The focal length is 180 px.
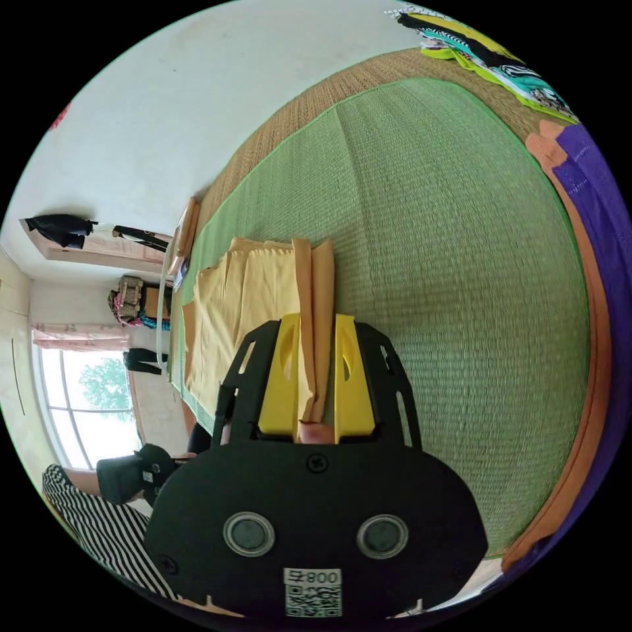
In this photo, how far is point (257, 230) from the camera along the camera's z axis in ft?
1.18

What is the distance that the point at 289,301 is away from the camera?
25.3cm

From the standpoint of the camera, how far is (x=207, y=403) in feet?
1.64

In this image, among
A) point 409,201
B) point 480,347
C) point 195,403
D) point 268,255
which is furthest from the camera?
point 195,403

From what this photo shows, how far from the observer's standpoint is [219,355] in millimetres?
444

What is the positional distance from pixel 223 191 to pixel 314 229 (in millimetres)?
625

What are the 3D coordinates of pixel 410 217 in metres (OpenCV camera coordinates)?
(0.098, -0.110, 0.165)

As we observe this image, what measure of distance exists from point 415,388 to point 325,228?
225mm

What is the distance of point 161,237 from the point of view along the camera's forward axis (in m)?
1.11

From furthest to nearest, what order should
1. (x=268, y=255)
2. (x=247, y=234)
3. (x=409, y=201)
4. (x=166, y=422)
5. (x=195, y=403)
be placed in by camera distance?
(x=166, y=422) → (x=195, y=403) → (x=247, y=234) → (x=268, y=255) → (x=409, y=201)

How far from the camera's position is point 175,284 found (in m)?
0.96

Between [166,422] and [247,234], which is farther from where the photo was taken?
[166,422]

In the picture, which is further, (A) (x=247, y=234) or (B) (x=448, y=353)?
(A) (x=247, y=234)

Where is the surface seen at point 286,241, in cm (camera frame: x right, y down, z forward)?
(-5.4, -13.2, 29.0)

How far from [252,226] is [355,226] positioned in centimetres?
28.3

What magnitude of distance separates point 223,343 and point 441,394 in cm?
40.0

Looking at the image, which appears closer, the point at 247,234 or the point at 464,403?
the point at 464,403

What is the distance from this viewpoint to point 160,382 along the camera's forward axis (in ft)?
8.55

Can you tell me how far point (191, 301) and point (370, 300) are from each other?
82.0 cm

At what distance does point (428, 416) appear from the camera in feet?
0.47

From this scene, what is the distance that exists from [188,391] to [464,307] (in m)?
0.95

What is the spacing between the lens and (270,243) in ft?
1.03

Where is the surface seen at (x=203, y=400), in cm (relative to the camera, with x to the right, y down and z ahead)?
(-39.5, 27.4, 52.6)
